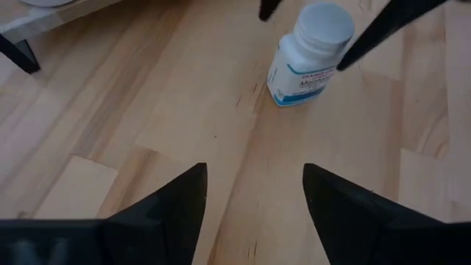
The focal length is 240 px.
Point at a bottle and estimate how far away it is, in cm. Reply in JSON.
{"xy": [307, 55], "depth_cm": 16.8}
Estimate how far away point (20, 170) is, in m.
0.187
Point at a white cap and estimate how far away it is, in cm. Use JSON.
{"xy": [324, 28], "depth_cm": 16.0}
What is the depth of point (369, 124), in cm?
22.9
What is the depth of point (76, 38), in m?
0.238
